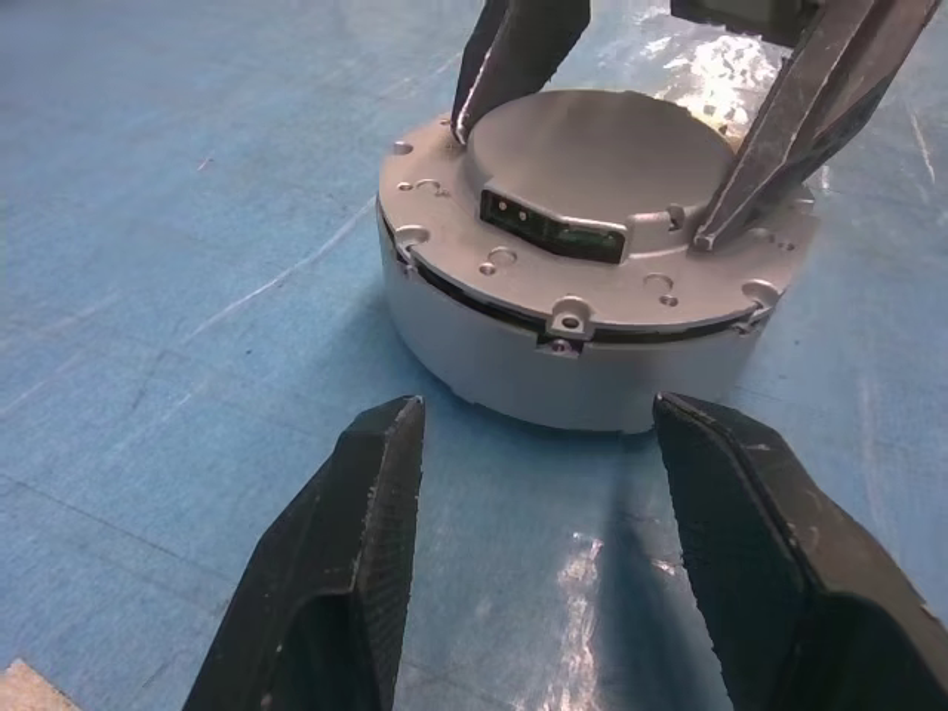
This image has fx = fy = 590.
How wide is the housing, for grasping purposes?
3.5 inches
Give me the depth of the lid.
4.6 inches
